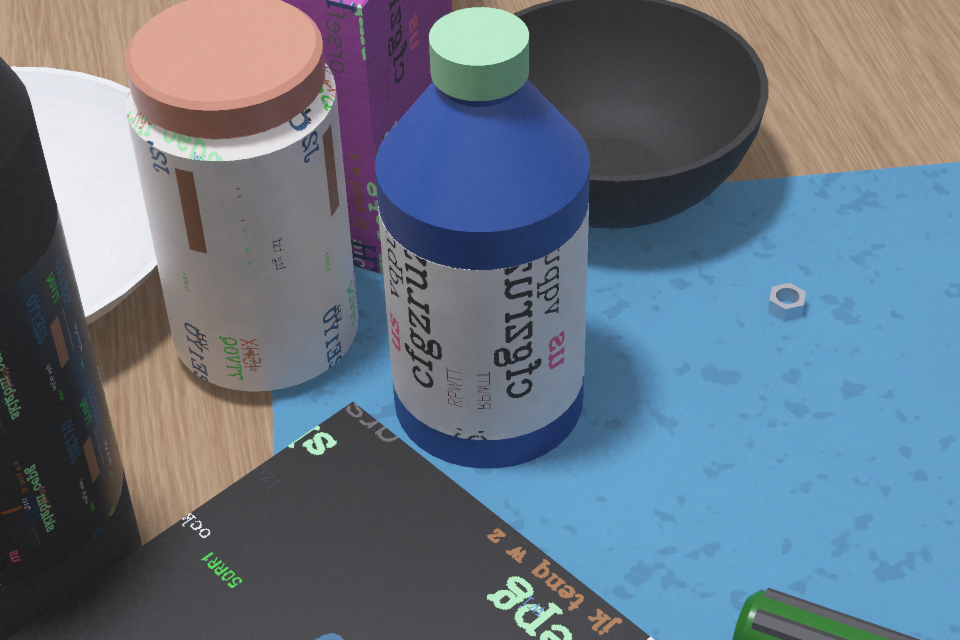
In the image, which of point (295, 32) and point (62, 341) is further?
point (295, 32)

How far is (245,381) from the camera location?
0.624 m

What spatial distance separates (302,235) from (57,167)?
18.1 cm

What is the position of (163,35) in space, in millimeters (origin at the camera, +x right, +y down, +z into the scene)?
(-103, -93, 569)

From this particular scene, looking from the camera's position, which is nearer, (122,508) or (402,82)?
(122,508)

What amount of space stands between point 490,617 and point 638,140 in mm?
264

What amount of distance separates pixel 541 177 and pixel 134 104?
5.50 inches

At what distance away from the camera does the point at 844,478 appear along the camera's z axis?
600mm

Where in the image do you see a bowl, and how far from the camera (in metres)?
[647, 100], 0.734 metres

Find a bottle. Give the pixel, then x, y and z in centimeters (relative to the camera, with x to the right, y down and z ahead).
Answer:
(484, 252), at (0.1, -2.1, 53.6)

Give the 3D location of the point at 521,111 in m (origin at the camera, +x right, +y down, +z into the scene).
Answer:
(0.013, -0.063, 0.528)

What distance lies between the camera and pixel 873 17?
800mm

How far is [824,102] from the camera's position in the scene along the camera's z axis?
75.6 cm

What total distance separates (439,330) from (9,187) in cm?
16.3

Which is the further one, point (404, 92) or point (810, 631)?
point (404, 92)

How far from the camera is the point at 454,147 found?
1.729ft

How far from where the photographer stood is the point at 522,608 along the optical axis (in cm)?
53.6

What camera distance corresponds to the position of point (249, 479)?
1.890 ft

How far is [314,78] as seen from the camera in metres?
0.559
